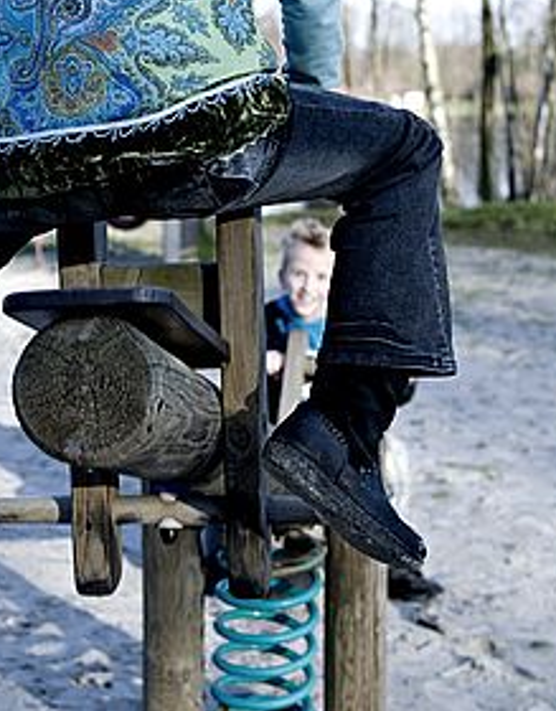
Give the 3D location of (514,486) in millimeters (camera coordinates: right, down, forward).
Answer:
(1064, 584, 7110)

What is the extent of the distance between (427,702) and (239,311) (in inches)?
95.2

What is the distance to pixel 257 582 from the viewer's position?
2.60 meters

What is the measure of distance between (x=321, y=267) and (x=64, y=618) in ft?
4.80

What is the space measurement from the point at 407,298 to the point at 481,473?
5084mm

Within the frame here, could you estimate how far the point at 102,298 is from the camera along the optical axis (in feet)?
7.60

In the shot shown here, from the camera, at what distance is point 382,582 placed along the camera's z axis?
162 inches

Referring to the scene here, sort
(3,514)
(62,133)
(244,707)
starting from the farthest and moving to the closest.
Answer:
(244,707), (3,514), (62,133)

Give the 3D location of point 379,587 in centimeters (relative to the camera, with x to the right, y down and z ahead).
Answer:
(26, 60, 410)

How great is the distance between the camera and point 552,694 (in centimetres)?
481

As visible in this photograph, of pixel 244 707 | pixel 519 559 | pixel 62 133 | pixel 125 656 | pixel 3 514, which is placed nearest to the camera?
pixel 62 133

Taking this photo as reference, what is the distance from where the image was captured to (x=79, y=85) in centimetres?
208

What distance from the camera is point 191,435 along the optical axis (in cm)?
249

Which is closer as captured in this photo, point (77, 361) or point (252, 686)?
point (77, 361)

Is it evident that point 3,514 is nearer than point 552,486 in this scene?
Yes

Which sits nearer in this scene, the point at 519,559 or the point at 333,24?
the point at 333,24

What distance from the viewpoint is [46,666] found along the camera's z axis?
4.84m

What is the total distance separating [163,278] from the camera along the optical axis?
2793 millimetres

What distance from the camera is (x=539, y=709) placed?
4.68 m

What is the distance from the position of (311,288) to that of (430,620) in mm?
1214

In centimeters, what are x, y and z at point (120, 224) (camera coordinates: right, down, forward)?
(-25, -21, 242)

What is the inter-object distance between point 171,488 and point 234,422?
269 mm

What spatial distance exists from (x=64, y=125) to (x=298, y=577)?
2286mm
